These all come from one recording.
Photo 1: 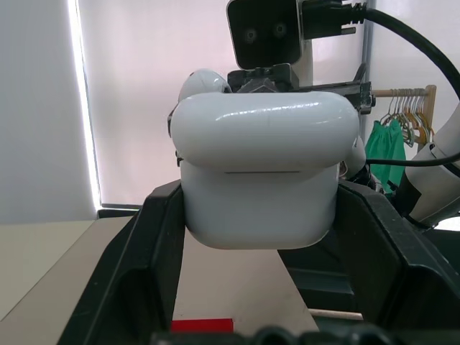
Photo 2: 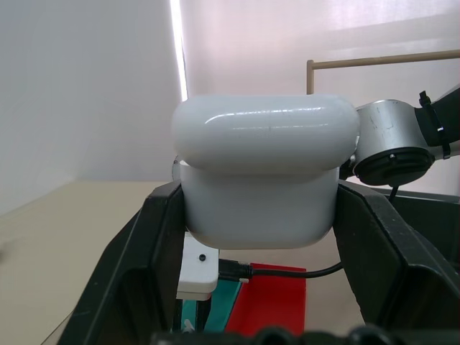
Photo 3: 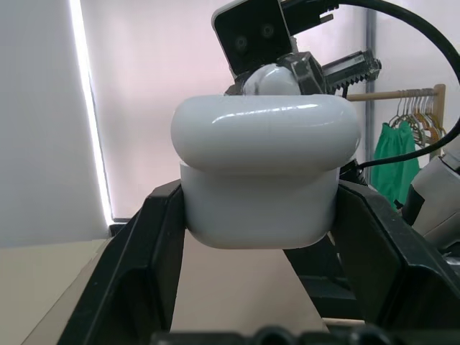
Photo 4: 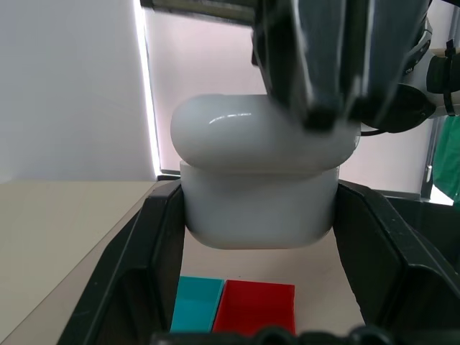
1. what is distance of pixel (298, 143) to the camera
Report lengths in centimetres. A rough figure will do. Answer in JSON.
{"answer_cm": 7}
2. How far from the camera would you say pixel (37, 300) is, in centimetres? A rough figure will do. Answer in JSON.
{"answer_cm": 33}
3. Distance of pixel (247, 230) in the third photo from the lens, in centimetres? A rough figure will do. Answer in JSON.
{"answer_cm": 9}
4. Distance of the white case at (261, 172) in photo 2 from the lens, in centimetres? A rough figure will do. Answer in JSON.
{"answer_cm": 8}
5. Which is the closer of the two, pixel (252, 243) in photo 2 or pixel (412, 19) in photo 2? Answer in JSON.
{"answer": "pixel (252, 243) in photo 2"}
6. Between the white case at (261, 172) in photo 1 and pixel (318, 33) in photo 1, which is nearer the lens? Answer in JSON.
{"answer": "white case at (261, 172) in photo 1"}
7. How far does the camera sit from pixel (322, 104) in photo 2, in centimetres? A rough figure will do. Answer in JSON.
{"answer_cm": 7}
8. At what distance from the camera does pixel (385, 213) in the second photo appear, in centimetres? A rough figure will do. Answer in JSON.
{"answer_cm": 7}
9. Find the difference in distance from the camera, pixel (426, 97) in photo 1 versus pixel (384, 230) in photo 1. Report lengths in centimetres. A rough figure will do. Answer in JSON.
{"answer_cm": 101}
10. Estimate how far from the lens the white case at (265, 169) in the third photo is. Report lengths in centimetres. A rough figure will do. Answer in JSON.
{"answer_cm": 8}
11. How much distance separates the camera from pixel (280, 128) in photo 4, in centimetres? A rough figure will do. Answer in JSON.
{"answer_cm": 7}
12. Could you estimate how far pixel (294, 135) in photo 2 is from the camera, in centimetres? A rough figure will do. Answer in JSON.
{"answer_cm": 7}
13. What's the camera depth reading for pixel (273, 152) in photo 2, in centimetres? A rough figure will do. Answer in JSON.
{"answer_cm": 7}
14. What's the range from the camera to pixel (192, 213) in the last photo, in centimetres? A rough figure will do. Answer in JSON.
{"answer_cm": 9}
